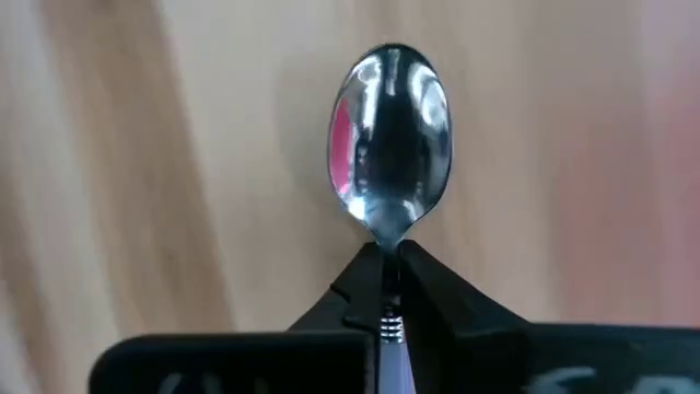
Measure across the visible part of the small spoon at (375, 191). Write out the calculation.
Actual size: about 2.9 cm
Edges: (335, 189), (441, 195)
Size in pixels = sqrt((441 - 335)^2 + (195 - 189)^2) = 106 px
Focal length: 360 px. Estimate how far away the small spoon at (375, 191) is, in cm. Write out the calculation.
Depth = focal length * actual size / size in pixels = 360 * 2.9 / 106 = 9.8 cm
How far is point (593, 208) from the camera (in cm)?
9.9
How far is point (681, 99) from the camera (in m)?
0.092
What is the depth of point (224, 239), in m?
0.115
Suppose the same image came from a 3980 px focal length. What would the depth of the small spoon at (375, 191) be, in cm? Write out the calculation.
Depth = focal length * actual size / size in pixels = 3980 * 2.9 / 106 = 108.9 cm
